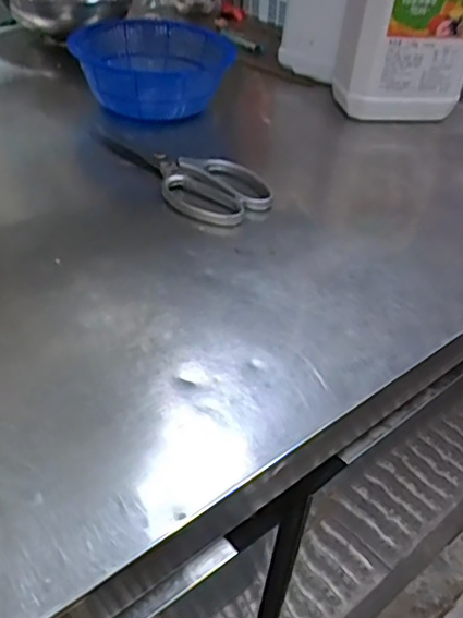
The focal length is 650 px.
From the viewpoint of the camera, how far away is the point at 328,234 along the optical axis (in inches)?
23.30

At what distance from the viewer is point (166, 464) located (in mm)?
380

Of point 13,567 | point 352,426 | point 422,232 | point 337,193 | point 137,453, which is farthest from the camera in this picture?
point 337,193

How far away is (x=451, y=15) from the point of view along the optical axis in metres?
0.75

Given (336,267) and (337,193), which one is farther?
(337,193)

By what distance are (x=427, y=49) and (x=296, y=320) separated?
0.45m

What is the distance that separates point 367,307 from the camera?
1.663ft

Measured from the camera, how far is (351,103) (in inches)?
31.26

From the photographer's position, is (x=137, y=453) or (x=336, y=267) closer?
(x=137, y=453)

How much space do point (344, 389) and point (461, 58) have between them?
54.1 centimetres

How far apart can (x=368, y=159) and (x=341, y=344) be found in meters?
0.37

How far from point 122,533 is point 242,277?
246 mm

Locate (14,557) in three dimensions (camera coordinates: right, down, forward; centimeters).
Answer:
(-11.0, 12.6, 32.5)

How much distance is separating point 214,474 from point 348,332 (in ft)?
0.55

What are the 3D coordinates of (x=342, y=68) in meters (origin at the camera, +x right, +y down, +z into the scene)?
(0.136, -0.294, 0.812)

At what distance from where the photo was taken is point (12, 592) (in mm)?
312

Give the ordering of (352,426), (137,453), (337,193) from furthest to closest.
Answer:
1. (337,193)
2. (352,426)
3. (137,453)

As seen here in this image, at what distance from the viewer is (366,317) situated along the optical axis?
0.50m

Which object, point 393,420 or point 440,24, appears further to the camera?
point 440,24

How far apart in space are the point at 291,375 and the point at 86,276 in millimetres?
191

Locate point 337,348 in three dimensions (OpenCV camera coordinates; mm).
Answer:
(77, 29, 469)

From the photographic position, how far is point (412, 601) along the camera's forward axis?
1123mm

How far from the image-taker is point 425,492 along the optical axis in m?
0.72
